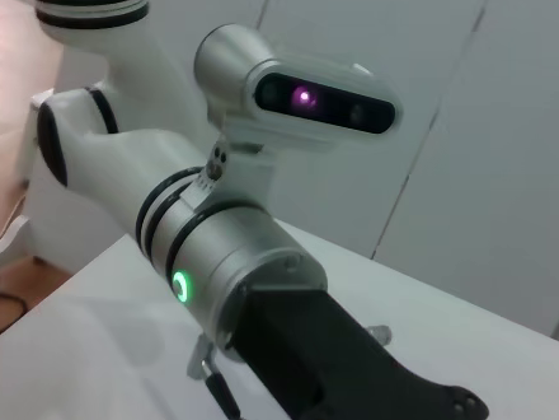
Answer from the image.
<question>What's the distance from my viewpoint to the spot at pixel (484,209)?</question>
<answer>Seen from the camera, the spot at pixel (484,209) lies at a depth of 1.35 m.</answer>
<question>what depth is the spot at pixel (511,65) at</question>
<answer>The distance from the camera to the spot at pixel (511,65) comes out to 1.24 m.</answer>
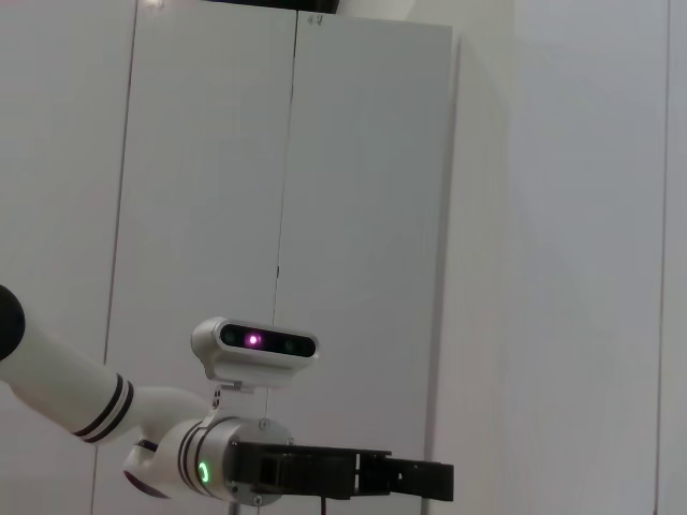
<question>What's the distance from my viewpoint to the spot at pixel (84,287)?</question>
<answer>Seen from the camera, the spot at pixel (84,287) lies at a depth of 1.38 m.</answer>
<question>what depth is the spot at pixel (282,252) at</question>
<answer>The distance from the camera to the spot at pixel (282,252) comes out to 1.39 m.</answer>
